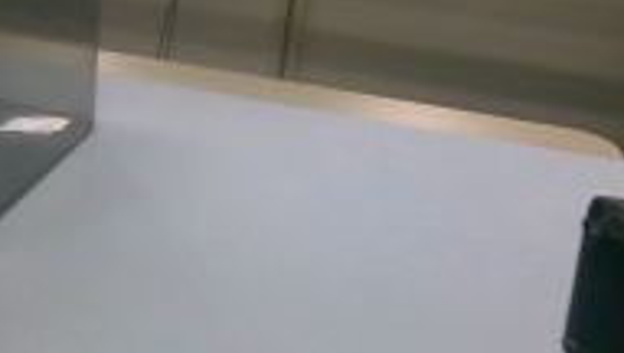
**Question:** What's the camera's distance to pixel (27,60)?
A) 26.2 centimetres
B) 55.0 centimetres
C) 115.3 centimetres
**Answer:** A) 26.2 centimetres

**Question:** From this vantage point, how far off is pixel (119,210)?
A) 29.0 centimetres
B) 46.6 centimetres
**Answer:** A) 29.0 centimetres

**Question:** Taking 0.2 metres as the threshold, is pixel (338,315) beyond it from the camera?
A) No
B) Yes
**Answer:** B) Yes

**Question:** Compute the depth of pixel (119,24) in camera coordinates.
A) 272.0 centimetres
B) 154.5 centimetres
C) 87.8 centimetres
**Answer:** B) 154.5 centimetres

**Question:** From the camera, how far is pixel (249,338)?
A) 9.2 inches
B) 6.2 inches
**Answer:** A) 9.2 inches

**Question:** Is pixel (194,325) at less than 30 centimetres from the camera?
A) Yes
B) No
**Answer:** A) Yes

